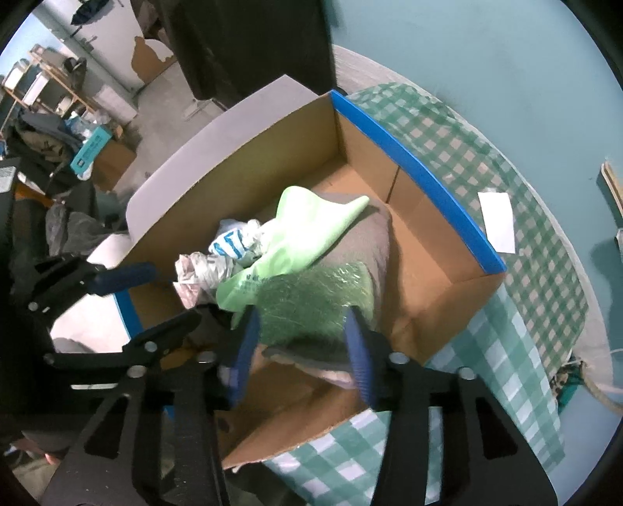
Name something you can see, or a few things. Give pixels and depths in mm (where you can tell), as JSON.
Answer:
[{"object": "blue-and-white crumpled bag", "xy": [229, 241], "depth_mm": 246}, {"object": "open cardboard box", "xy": [408, 167], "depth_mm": 179}, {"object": "sparkly green scrubber", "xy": [311, 299]}, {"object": "light green bag", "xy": [299, 229], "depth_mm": 229}, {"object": "white paper slip", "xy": [497, 222], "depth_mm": 522}, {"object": "grey cloth", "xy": [370, 241], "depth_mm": 209}]

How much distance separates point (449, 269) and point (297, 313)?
0.175m

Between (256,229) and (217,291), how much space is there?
7.7cm

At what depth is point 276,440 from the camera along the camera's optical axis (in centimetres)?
15.8

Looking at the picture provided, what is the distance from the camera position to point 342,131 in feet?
0.779

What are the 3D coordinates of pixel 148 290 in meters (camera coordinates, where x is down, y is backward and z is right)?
(0.047, -0.247, -0.188)

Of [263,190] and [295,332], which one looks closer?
[295,332]

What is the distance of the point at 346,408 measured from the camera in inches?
5.81

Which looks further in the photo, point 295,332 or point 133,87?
point 133,87

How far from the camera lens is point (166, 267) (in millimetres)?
261

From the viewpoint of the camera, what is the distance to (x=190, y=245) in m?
0.261

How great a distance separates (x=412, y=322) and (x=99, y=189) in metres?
2.015

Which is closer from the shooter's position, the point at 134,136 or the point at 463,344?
the point at 463,344

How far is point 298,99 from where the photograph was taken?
0.329m

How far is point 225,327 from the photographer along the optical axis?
0.232 meters

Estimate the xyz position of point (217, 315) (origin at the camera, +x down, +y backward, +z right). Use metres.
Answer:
(0.067, -0.235, -0.089)

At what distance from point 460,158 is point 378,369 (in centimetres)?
77.7

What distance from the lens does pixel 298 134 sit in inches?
8.78
